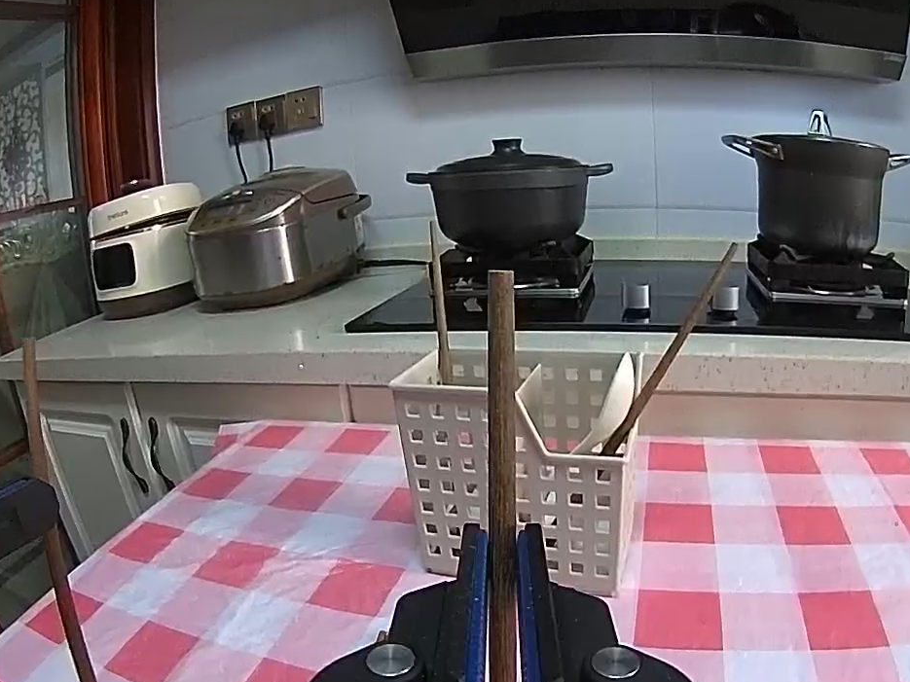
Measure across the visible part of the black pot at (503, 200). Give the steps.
True size ≈ 26.4 cm
Opposite edges: (436, 215), (612, 166)
Size in pixels = √((612 − 436)² + (215 − 166)²) = 183 px
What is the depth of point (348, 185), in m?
1.03
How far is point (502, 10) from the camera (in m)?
0.87
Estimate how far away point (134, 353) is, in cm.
75.1
